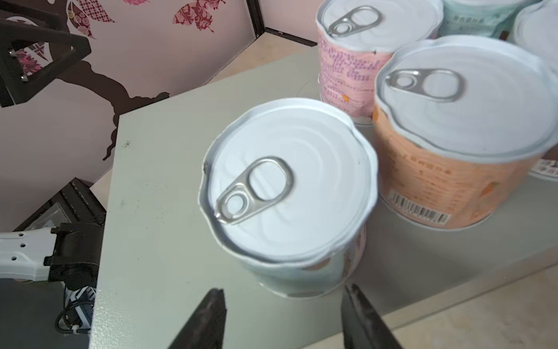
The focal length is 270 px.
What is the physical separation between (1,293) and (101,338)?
66.9 centimetres

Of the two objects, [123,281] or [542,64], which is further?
[123,281]

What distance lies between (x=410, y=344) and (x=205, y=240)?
393 millimetres

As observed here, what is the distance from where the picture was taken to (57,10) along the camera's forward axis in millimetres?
531

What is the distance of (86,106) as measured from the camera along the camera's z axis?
0.662 meters

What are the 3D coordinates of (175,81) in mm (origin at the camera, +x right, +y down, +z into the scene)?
(-324, -274, 808)

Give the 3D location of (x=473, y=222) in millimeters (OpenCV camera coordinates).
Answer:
(102, 23, 141)

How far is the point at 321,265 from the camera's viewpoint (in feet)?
0.319

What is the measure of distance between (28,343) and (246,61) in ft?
2.602

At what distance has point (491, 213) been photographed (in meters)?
0.143

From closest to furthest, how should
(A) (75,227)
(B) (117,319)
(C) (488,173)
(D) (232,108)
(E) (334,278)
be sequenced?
(C) (488,173)
(E) (334,278)
(B) (117,319)
(D) (232,108)
(A) (75,227)

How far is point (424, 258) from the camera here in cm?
14.2

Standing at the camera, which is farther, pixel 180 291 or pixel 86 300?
pixel 86 300

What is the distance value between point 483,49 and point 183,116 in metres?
0.216

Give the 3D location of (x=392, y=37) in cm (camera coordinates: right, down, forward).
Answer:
(6.5, -7.3, 14.4)

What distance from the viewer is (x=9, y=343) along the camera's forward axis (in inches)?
21.02

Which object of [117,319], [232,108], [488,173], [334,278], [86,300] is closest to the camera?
[488,173]

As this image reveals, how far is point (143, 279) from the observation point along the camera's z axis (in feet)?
0.543

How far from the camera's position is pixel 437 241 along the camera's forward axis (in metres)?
0.144

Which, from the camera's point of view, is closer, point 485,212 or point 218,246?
point 485,212

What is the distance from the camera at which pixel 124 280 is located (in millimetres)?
167

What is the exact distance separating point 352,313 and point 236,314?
0.080 metres

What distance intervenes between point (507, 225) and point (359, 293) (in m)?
0.108
